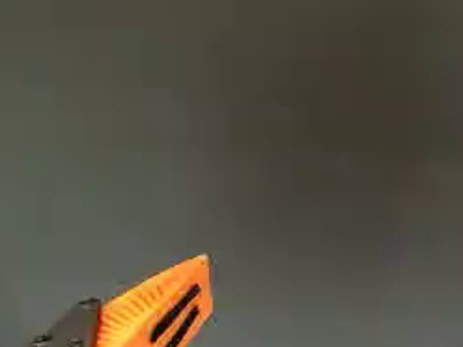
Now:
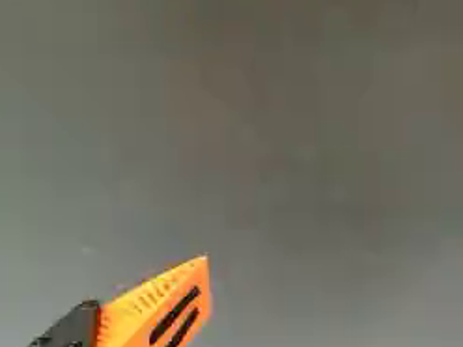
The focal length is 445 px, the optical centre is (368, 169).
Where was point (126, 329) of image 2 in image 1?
on the gripper
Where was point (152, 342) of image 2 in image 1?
on the gripper
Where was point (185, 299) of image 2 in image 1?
on the gripper
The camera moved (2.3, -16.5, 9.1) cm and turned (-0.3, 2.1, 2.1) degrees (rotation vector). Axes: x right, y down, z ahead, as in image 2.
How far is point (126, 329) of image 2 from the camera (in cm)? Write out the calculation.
Match in image 1: it moves with the camera, so can't triangulate
Depth ≈ 13.3 cm
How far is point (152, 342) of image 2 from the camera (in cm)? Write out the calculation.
Match in image 1: it moves with the camera, so can't triangulate
Depth ≈ 14.4 cm
